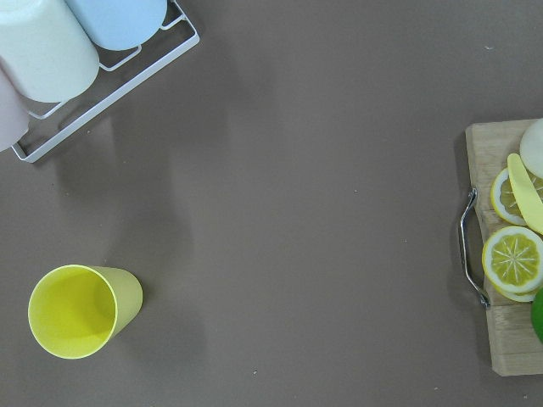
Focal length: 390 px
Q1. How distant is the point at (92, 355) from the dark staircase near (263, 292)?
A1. No dark staircase in view.

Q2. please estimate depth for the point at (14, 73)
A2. 30.3 cm.

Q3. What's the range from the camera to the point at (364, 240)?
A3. 39.3 cm.

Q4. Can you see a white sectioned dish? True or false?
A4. False.

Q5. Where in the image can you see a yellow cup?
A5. (75, 309)

